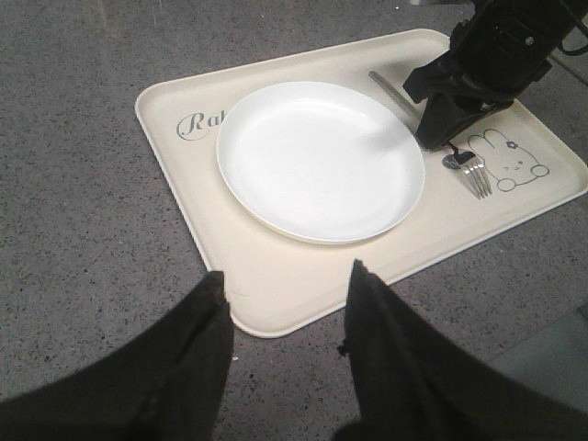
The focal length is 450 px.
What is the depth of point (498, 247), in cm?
37.8
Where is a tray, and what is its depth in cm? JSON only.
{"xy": [287, 282], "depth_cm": 33.3}
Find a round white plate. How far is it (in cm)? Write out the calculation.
Location: (323, 164)
Opposite edges: (218, 162), (423, 162)
Apparent size = 423 - 218 = 205 px
True size: about 18.1 cm
Depth = focal length * true size / apparent size = 450 * 18.1 / 205 = 39.7 cm
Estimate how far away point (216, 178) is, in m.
0.38
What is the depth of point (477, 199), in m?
0.41
